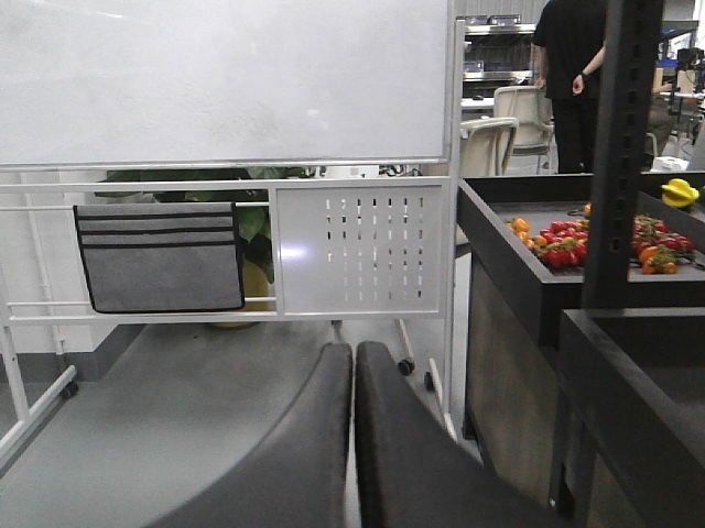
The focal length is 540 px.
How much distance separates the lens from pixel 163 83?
1285 millimetres

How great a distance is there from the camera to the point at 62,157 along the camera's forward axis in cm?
133.8

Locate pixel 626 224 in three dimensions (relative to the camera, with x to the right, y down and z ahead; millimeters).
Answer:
(345, -29, 686)

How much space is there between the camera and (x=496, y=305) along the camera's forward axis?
121.2 cm

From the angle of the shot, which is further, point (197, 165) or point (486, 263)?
point (197, 165)

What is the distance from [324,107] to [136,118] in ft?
1.470

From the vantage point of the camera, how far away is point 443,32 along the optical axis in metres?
1.272

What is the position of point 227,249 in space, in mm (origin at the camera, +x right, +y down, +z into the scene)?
(-312, 3, 1393)

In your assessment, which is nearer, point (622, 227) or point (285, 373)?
point (622, 227)

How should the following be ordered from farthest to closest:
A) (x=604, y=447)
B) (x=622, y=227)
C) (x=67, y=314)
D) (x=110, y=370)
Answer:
(x=110, y=370) → (x=67, y=314) → (x=622, y=227) → (x=604, y=447)

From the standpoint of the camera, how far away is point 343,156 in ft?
4.382

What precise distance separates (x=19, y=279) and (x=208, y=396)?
2.376 feet

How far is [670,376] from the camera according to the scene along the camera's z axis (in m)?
0.667

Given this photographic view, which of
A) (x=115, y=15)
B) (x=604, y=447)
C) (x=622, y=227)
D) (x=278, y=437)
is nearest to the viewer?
(x=278, y=437)

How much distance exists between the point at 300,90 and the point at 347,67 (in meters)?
0.124

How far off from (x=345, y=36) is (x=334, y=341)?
1253 mm

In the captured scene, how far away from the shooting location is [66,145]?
1.329 metres

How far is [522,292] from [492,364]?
0.442 meters

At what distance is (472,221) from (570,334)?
586 millimetres

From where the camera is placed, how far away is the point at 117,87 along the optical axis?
1287 mm

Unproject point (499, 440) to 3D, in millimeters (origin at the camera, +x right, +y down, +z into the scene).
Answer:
(335, 432, 1228)

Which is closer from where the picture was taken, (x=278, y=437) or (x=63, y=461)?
(x=278, y=437)

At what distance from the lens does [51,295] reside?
1818 mm
